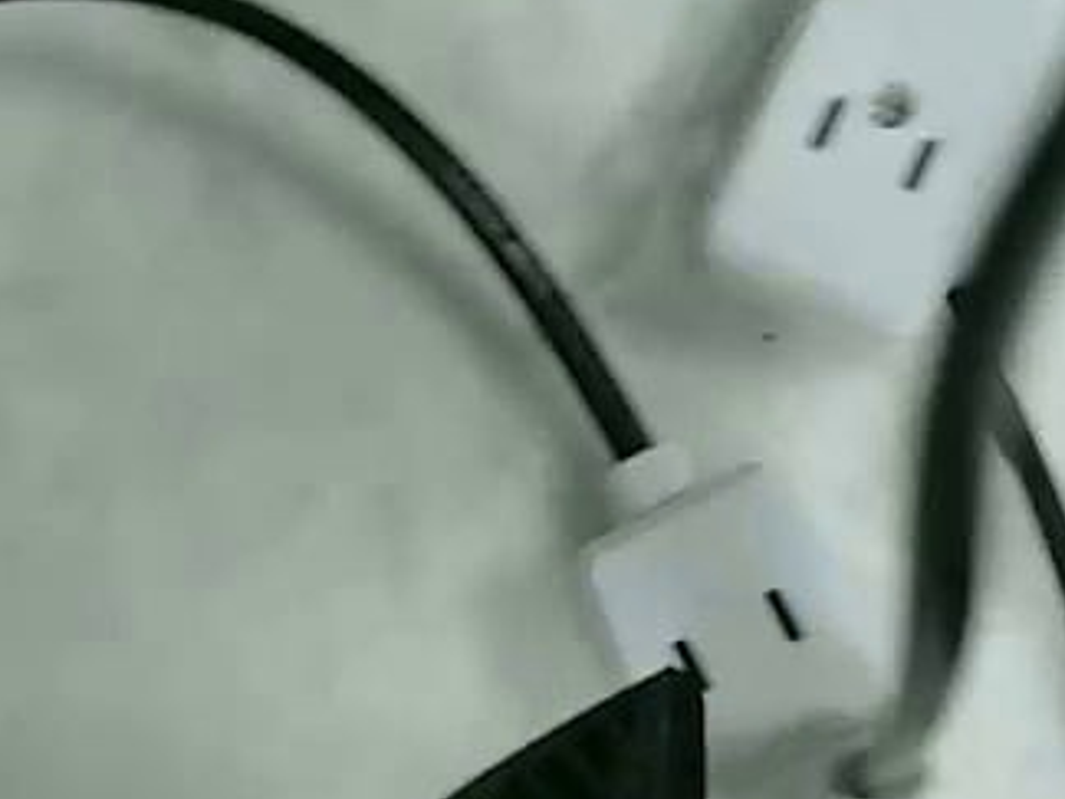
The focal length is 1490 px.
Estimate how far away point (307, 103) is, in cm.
20.1
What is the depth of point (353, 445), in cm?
19.8
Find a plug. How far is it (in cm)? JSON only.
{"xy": [918, 73], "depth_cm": 19.5}
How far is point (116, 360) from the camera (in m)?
0.199
